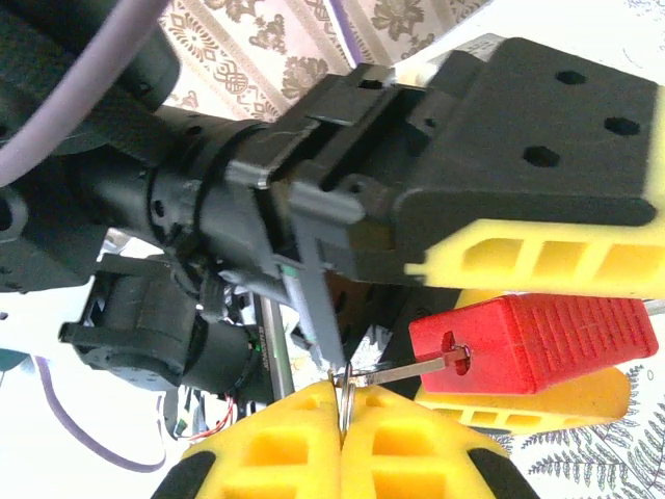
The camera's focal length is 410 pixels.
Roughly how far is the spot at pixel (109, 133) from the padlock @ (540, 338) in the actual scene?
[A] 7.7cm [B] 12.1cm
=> [B]
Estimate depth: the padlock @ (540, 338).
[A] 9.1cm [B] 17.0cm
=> [A]
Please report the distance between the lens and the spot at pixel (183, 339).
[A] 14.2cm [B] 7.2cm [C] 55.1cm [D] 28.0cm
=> [D]
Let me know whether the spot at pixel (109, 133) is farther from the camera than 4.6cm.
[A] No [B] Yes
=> [B]
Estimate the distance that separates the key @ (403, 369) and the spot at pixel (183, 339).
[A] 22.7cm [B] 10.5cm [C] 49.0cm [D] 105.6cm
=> [A]
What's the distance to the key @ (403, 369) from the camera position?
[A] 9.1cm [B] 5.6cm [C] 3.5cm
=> [A]
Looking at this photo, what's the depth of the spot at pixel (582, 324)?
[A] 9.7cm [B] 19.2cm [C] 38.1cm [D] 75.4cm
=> [A]
